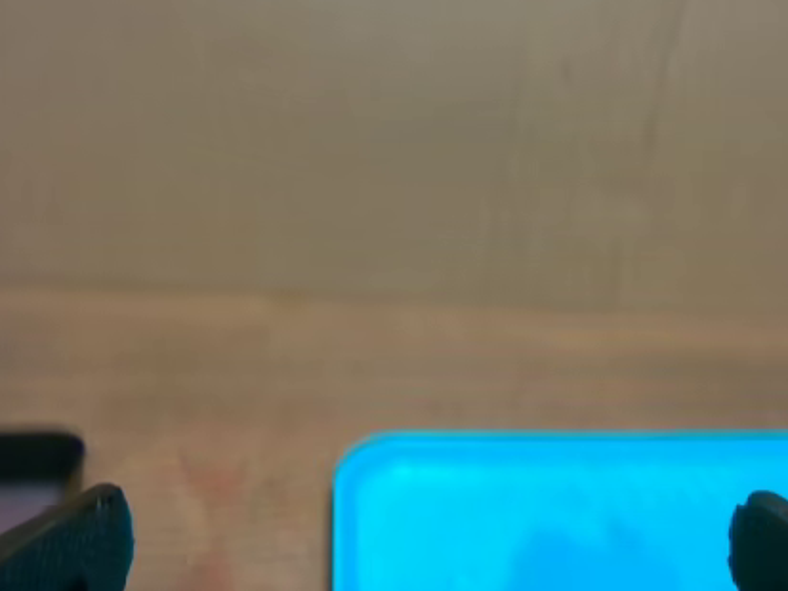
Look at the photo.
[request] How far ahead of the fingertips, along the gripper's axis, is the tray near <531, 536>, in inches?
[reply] Roughly 8.0 inches.
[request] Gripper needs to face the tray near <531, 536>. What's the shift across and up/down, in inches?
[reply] Right: 2.4 inches / down: 8.7 inches.
